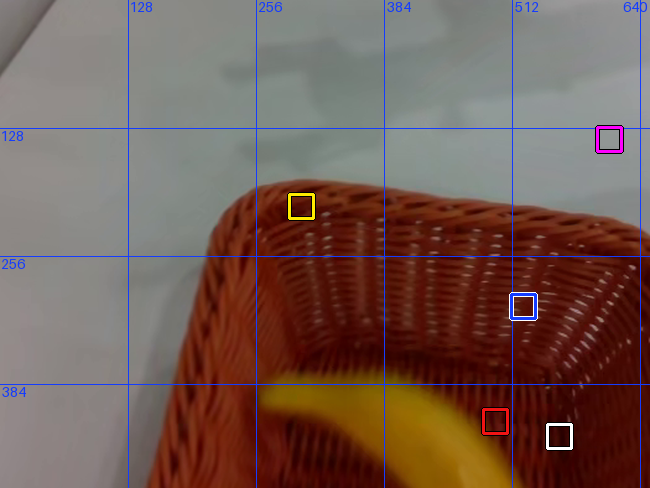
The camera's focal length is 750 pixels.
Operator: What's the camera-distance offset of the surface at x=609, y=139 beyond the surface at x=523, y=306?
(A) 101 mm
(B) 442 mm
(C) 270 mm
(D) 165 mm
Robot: (D)
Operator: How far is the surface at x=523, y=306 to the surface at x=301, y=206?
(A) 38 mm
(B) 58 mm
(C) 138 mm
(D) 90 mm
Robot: (C)
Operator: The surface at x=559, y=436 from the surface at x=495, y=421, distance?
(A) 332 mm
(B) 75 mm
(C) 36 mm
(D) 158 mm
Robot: (C)
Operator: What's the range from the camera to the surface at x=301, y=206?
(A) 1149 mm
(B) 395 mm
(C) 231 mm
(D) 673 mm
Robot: (B)
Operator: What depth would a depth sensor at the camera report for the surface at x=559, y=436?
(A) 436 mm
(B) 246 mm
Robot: (A)
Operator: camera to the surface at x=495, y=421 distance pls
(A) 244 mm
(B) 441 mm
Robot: (B)
